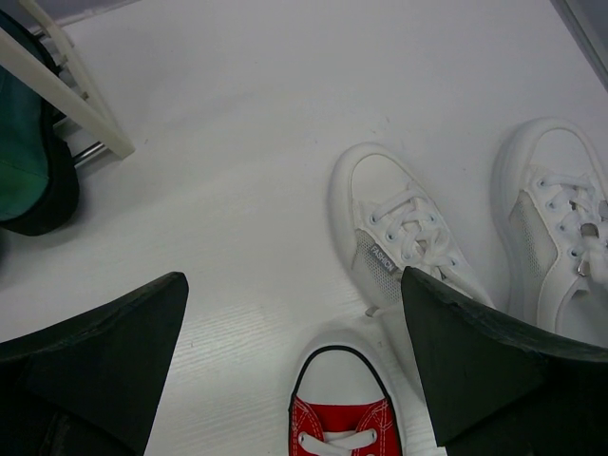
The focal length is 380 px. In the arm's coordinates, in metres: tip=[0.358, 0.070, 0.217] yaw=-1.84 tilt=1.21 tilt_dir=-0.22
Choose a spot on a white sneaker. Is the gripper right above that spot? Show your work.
White sneaker: pixel (389, 228)
Spot straight below the gripper: (329, 323)
Offset right in the picture ≈ 0.052 m
Offset up in the picture ≈ 0.062 m
Picture right, in the arm's axes = (cos(yaw), sin(yaw)) = (cos(-1.84), sin(-1.84)) = (-0.266, -0.964)
Picture up, in the arm's axes = (-sin(yaw), cos(yaw)) = (0.964, -0.266)
Move = offset right × picture right + offset up × picture up = 0.052 × (-0.266, -0.964) + 0.062 × (0.964, -0.266) = (0.046, -0.067) m
Goal = tip + move = (0.358, 0.070) + (0.046, -0.067) = (0.404, 0.003) m
Distance to move = √(0.046² + (-0.067)²) = 0.081 m
Lined up (within 0.02 m)? 0.081 ≥ 0.02, so no
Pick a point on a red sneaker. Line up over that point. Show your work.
Red sneaker: pixel (343, 415)
Spot straight below the gripper: (329, 323)
Offset right in the picture ≈ 0.011 m
Offset up in the picture ≈ -0.069 m
Picture right, in the arm's axes = (cos(yaw), sin(yaw)) = (cos(-1.84), sin(-1.84)) = (-0.266, -0.964)
Picture up, in the arm's axes = (-sin(yaw), cos(yaw)) = (0.964, -0.266)
Move = offset right × picture right + offset up × picture up = 0.011 × (-0.266, -0.964) + (-0.069) × (0.964, -0.266) = (-0.069, 0.008) m
Goal = tip + move = (0.358, 0.070) + (-0.069, 0.008) = (0.289, 0.078) m
Distance to move = √((-0.069)² + 0.008²) = 0.069 m
Lined up already (within 0.02 m)? 0.069 ≥ 0.02, so no
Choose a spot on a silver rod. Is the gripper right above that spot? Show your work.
Silver rod: pixel (98, 147)
Spot straight below the gripper: (329, 323)
Offset right in the picture ≈ -0.224 m
Offset up in the picture ≈ 0.174 m
Picture right, in the arm's axes = (cos(yaw), sin(yaw)) = (cos(-1.84), sin(-1.84)) = (-0.266, -0.964)
Picture up, in the arm's axes = (-sin(yaw), cos(yaw)) = (0.964, -0.266)
Move = offset right × picture right + offset up × picture up = -0.224 × (-0.266, -0.964) + 0.174 × (0.964, -0.266) = (0.227, 0.170) m
Goal = tip + move = (0.358, 0.070) + (0.227, 0.170) = (0.585, 0.240) m
Distance to move = √(0.227² + 0.170²) = 0.284 m
Lined up (within 0.02 m)? 0.284 ≥ 0.02, so no
